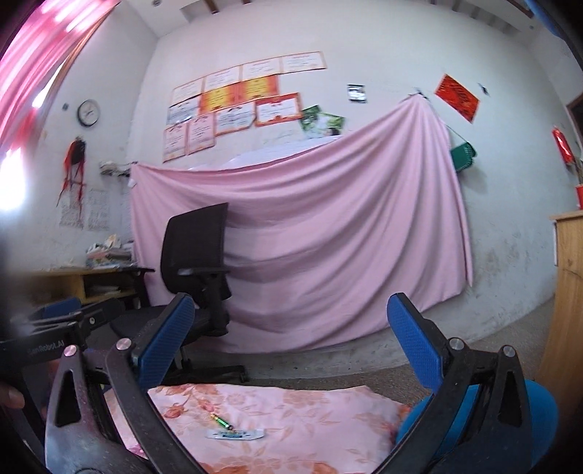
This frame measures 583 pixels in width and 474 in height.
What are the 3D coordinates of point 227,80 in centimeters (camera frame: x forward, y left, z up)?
(126.4, 41.5, 105.6)

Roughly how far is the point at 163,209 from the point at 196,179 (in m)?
0.27

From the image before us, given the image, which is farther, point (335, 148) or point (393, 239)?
point (335, 148)

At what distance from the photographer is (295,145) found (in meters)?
1.14

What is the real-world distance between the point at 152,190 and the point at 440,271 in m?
1.67

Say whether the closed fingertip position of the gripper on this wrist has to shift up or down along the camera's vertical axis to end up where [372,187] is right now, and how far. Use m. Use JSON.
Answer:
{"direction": "up", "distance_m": 0.251}

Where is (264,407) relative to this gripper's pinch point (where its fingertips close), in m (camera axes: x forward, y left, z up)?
(0.146, 0.037, -0.243)

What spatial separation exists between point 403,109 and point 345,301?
1.12 metres

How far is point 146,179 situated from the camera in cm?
118.3

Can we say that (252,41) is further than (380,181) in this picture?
Yes

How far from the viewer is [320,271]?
1031mm

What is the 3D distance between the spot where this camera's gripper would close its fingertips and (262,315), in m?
0.98

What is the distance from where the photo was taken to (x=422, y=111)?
1.00 meters

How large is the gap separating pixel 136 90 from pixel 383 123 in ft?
6.77

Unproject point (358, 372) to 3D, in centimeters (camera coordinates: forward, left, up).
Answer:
(101.2, -39.0, -77.0)

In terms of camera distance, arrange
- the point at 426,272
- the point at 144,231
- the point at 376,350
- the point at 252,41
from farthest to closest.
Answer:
the point at 252,41, the point at 144,231, the point at 376,350, the point at 426,272

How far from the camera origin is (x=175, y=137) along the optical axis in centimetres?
128.7

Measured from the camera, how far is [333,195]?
1058 mm

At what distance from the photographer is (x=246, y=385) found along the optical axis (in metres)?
1.02

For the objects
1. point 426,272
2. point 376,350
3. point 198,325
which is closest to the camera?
point 198,325

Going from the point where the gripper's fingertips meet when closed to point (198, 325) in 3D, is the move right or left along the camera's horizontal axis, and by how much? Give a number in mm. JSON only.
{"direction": "left", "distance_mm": 316}

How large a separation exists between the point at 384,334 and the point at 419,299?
0.26 meters

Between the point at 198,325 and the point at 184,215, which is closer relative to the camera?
the point at 198,325

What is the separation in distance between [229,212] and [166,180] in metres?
0.47

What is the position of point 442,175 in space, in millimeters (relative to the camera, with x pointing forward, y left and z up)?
(941, -815, 299)

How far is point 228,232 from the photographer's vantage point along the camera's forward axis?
1122 millimetres

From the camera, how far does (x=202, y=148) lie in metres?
1.24
